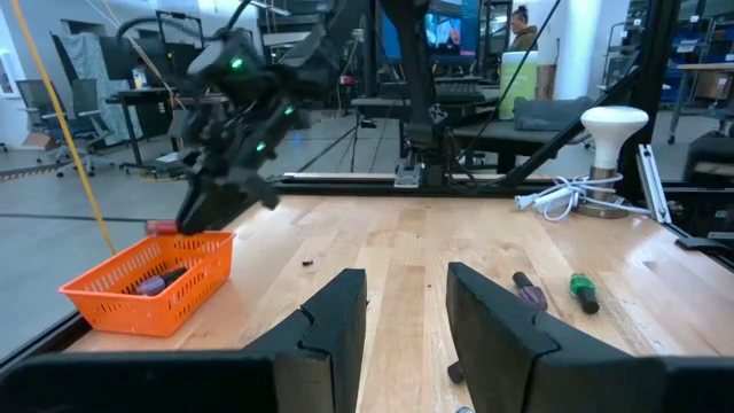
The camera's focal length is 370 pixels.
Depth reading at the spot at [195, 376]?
3.6 centimeters.

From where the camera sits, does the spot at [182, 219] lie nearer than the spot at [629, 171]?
Yes.

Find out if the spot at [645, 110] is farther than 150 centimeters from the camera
No.

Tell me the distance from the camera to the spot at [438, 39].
149.6 centimeters.

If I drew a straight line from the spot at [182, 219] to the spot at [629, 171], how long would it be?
73.4 centimeters.

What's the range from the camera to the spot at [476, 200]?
72.6 centimeters.

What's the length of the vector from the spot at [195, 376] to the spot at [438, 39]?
164.8 centimeters.

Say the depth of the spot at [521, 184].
75.3 centimeters.

